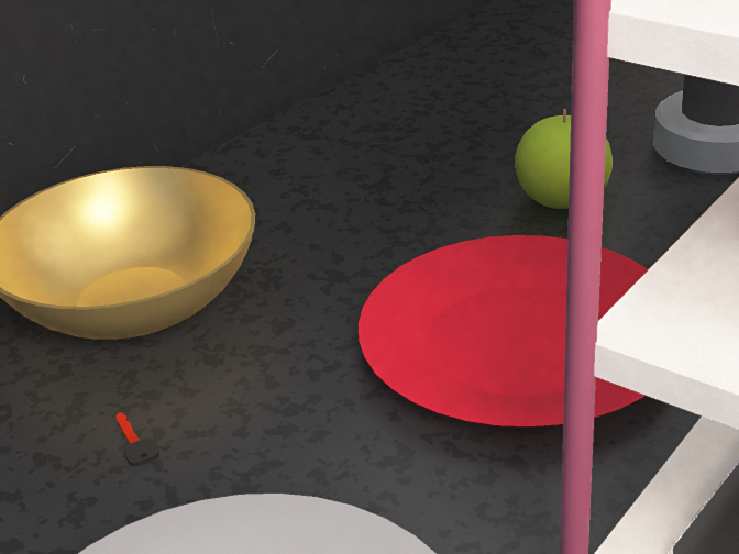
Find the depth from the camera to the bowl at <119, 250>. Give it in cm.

92.5

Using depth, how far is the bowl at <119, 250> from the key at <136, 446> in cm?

22.3

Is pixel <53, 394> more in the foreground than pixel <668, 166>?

yes

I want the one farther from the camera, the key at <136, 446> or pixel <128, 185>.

pixel <128, 185>

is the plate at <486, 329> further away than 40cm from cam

yes

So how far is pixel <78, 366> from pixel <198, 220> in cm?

15.5

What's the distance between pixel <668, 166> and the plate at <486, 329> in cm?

27.4

